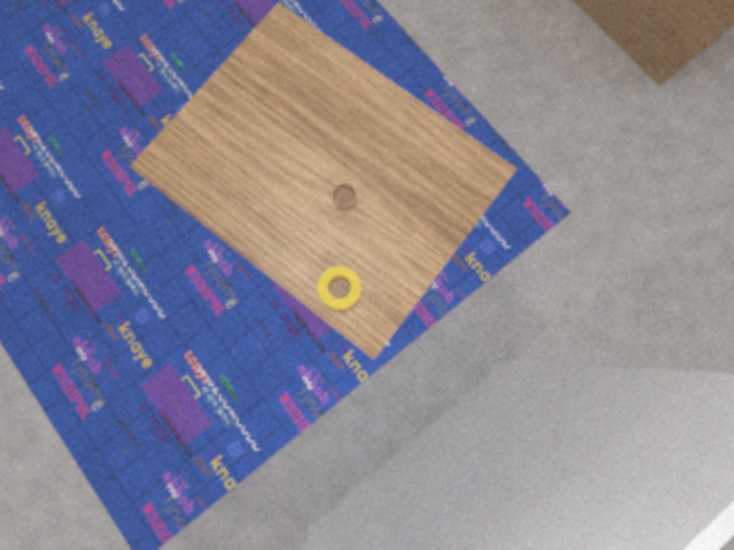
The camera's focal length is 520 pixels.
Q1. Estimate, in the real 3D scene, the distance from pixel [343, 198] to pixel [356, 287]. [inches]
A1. 5

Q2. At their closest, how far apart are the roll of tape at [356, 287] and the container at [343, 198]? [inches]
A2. 3

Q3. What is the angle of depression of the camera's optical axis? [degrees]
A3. 81

